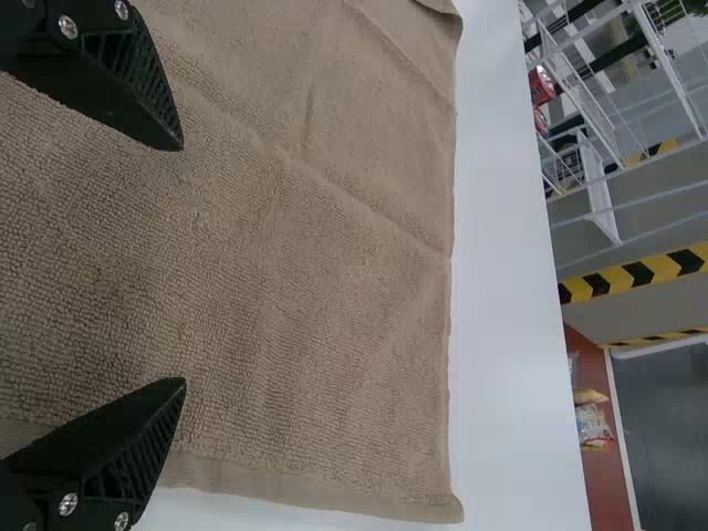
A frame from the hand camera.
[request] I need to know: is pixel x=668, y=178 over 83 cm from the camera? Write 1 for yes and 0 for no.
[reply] 1
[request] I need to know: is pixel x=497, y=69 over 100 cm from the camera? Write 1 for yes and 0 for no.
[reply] 0
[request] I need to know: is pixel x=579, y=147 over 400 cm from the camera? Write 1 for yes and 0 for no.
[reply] 0
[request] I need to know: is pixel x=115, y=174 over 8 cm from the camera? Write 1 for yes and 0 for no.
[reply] 1
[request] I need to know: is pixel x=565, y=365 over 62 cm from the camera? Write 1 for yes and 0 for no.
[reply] 0
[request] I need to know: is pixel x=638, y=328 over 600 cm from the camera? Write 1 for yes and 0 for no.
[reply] 0
